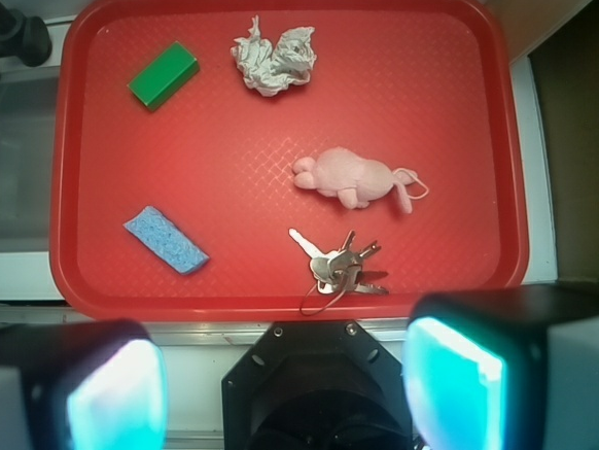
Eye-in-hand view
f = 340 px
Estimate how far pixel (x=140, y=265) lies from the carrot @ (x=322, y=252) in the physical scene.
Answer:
This image doesn't seem to have a carrot in it.
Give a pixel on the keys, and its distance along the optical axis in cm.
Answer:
(x=339, y=266), 28.9 cm
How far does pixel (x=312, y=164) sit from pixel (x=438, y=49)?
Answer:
17.3 cm
